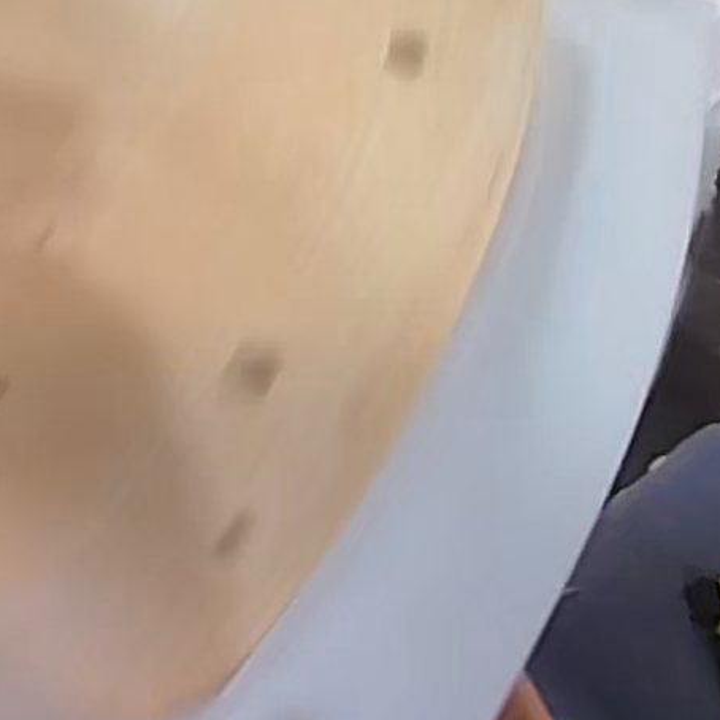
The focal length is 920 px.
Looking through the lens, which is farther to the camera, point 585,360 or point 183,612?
point 585,360

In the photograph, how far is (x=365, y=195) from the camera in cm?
38.0

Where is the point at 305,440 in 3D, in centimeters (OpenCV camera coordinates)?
(-2.2, 2.8, 34.0)

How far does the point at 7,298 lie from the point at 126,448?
0.249ft

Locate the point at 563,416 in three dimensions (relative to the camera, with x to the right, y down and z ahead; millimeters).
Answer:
(82, 22, 407)

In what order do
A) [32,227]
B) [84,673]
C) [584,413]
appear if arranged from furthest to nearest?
[584,413], [32,227], [84,673]

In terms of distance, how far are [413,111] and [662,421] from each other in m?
1.942

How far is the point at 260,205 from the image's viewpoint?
0.369 metres

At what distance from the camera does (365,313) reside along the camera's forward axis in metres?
0.359

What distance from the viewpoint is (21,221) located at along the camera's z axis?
13.81 inches

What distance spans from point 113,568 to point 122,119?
0.182m

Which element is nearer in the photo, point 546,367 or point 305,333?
point 305,333

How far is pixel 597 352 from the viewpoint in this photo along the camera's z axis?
41.3cm

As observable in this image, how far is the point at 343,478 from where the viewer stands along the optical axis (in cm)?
33.9

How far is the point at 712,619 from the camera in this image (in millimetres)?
1077

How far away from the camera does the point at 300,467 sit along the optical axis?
336 millimetres

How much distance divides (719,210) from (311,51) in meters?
1.943

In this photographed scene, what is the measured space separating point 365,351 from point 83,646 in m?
0.145

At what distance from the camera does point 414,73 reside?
41.0 cm

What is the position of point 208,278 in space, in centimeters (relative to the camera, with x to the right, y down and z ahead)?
(-6.0, -3.2, 35.3)

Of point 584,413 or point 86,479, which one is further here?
point 584,413

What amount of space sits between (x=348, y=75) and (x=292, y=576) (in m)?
0.216

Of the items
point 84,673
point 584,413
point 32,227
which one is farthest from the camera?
point 584,413
